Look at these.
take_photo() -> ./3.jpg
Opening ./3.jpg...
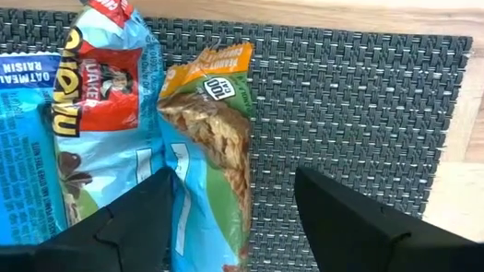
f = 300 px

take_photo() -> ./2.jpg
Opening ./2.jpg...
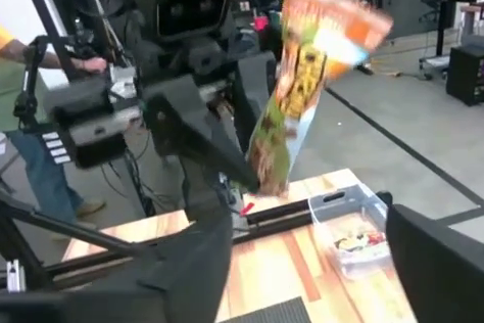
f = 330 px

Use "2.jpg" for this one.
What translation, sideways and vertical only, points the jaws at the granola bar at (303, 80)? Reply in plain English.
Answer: Just 0.3 cm to the left and 4.0 cm up.
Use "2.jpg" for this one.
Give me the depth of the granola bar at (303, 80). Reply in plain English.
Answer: It's about 13.6 cm away.
